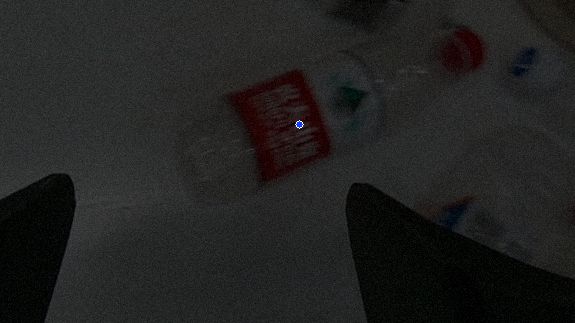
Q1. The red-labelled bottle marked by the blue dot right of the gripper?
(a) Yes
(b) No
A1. (a)

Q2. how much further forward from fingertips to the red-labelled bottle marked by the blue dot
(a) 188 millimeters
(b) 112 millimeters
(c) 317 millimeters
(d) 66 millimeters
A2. (b)

